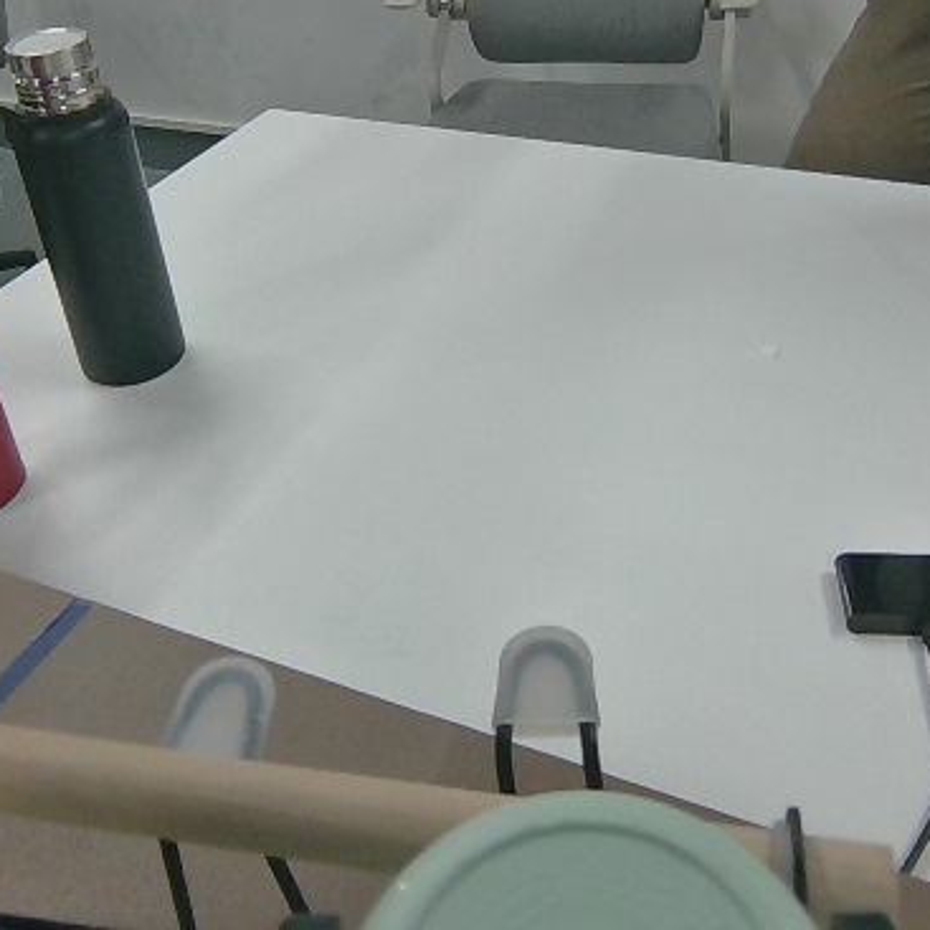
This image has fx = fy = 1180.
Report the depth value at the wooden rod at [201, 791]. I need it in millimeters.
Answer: The wooden rod at [201, 791] sits 204 millimeters from the camera.
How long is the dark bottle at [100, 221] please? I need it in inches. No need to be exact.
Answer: At its longest, the dark bottle at [100, 221] measures roughly 9 inches.
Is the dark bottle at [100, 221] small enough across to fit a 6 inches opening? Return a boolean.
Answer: True
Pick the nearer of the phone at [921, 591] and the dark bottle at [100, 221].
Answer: For the phone at [921, 591] versus the dark bottle at [100, 221], closer to the camera is the phone.
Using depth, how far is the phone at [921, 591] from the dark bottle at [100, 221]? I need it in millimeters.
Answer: The real-world distance between the phone at [921, 591] and the dark bottle at [100, 221] is approximately 520 millimeters.
